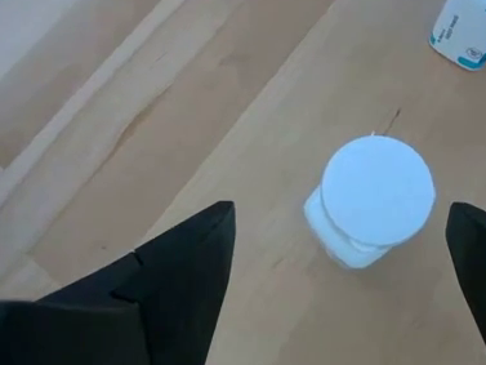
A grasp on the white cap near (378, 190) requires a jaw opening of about 0.039 meters.
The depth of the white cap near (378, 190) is 0.145 meters.
